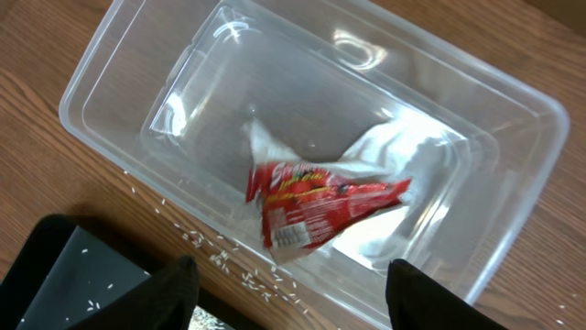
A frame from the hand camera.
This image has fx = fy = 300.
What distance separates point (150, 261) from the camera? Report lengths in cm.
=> About 30.6 centimetres from the camera.
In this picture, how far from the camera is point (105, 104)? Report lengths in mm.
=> Estimated at 246 millimetres.
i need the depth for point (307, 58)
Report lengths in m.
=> Approximately 0.308 metres.
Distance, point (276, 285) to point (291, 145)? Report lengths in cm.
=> roughly 14.3 centimetres
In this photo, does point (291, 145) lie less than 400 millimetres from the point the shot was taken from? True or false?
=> true
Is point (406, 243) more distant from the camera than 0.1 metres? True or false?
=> true
